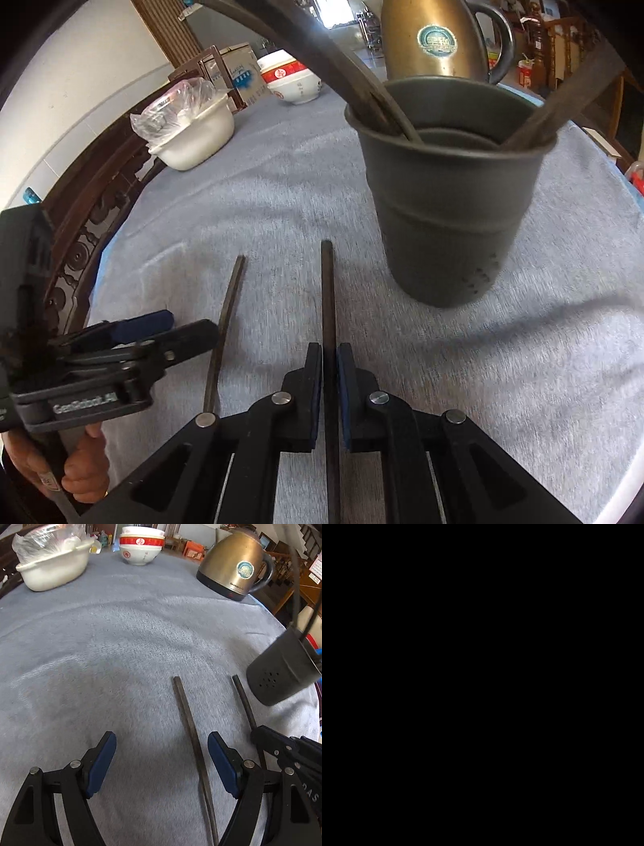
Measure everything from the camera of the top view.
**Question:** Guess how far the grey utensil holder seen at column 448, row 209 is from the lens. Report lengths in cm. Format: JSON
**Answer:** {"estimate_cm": 6.7}

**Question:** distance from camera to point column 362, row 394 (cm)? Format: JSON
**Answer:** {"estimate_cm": 8.3}

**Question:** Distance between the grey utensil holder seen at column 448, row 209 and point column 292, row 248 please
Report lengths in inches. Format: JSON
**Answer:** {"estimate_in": 5.3}

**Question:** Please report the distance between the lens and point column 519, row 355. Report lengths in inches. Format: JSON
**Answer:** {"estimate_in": 3.8}

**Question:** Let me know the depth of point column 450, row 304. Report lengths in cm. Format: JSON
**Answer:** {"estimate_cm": 12.3}

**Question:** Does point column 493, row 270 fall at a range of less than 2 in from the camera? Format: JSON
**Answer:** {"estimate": false}

